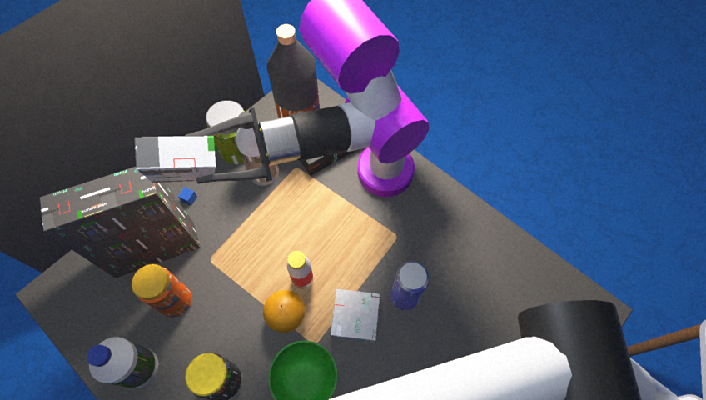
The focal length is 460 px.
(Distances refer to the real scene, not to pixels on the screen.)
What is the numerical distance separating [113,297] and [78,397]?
2.473 feet

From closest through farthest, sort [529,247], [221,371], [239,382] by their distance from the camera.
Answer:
[221,371] < [239,382] < [529,247]

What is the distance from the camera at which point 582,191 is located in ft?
5.615

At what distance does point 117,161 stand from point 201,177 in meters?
0.685

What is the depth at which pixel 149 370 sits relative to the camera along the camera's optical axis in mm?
787

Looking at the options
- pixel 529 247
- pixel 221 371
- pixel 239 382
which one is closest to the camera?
pixel 221 371

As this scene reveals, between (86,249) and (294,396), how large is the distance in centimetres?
42.8

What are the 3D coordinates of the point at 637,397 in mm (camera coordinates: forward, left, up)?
(338, -208, -145)

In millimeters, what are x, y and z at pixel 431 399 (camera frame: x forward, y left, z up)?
(322, -55, -139)

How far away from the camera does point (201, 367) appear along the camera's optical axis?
71.6cm

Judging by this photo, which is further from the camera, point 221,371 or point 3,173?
point 3,173

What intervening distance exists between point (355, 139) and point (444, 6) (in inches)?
68.65

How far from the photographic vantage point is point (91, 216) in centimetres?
69.7

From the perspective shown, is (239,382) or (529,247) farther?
(529,247)

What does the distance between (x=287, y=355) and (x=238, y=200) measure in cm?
33.8

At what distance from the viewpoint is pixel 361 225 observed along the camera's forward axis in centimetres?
94.5

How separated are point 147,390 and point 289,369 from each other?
0.247 metres

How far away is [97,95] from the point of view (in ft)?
3.290

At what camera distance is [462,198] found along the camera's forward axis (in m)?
0.974

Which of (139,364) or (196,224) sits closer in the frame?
(139,364)

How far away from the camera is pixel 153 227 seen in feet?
2.591

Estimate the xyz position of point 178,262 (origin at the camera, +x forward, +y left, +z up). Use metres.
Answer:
(0.909, 0.343, -0.122)

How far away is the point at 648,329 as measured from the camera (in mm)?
1487
